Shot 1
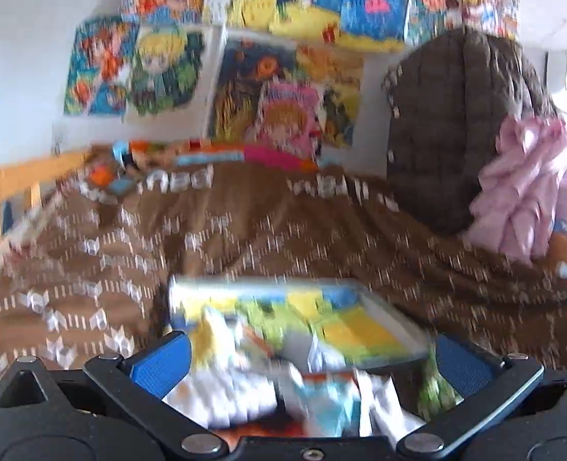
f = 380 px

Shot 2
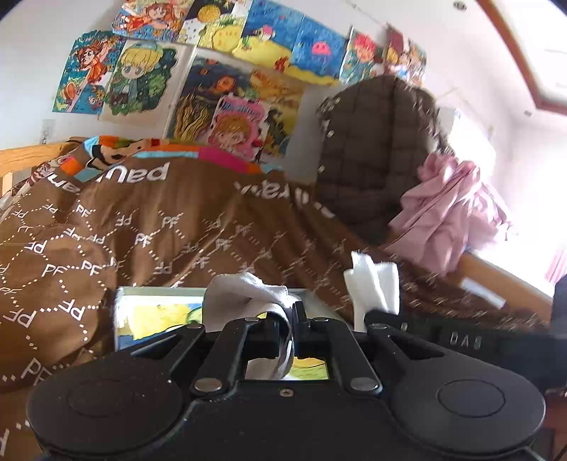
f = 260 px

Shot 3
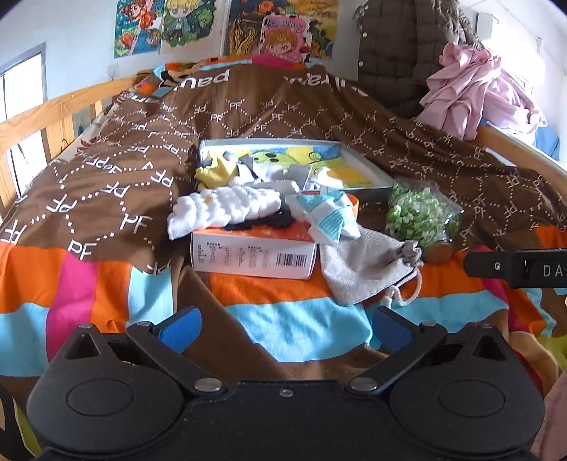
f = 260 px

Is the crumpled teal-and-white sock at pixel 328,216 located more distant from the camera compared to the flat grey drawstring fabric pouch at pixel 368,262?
nope
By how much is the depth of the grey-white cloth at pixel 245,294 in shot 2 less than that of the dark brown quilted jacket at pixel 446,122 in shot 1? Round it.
83cm
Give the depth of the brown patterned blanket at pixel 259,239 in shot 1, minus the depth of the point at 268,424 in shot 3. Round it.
73cm
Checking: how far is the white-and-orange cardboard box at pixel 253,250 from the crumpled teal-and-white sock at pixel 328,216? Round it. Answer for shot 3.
8cm
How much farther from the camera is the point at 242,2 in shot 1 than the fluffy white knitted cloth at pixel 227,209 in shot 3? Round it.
92cm
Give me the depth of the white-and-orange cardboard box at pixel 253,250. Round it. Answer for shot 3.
27cm
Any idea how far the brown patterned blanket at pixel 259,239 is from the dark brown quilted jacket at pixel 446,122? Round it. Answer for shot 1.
64cm
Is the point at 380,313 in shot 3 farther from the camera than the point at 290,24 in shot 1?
nope
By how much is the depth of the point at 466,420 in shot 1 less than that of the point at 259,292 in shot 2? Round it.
8cm
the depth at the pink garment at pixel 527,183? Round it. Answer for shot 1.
70cm
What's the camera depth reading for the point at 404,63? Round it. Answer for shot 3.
76cm
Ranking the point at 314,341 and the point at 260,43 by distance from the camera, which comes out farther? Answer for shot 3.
the point at 260,43
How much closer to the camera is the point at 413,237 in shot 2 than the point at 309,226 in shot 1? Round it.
22cm
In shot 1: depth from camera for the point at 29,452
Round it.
5cm
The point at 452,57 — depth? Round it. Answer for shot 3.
57cm
